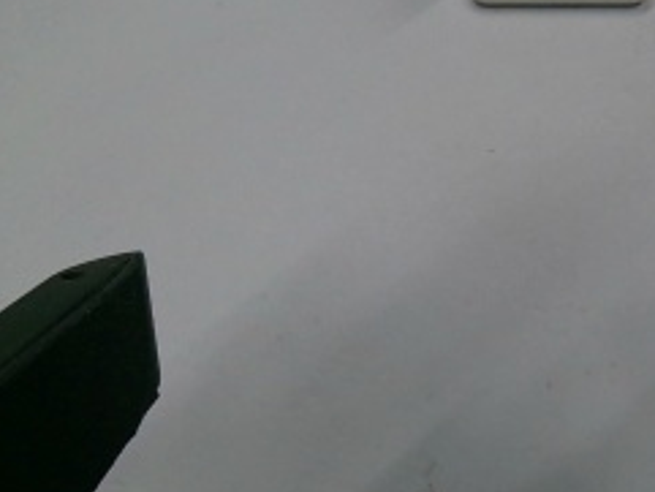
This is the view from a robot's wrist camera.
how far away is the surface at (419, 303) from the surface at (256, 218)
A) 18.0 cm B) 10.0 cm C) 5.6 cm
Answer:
C
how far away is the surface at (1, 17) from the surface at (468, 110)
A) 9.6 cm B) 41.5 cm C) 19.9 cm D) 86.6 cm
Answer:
C
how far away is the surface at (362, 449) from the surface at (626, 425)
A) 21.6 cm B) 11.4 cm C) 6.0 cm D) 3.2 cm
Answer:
C
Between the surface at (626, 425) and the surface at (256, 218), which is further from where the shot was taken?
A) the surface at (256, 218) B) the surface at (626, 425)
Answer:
A
